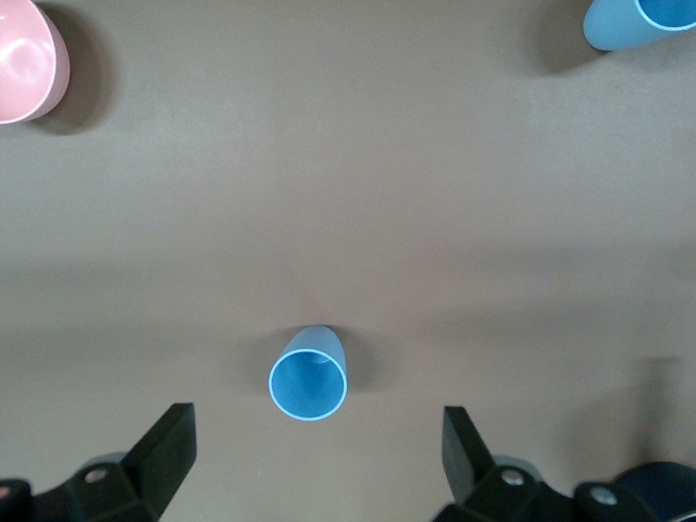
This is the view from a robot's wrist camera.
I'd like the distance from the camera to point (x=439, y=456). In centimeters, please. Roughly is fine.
55
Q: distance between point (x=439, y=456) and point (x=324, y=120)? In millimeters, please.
449
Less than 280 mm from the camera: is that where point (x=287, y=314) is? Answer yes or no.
no
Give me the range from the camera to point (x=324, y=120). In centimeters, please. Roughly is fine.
47
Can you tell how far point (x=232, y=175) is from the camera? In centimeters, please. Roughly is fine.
48
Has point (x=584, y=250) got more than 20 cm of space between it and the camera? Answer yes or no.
yes
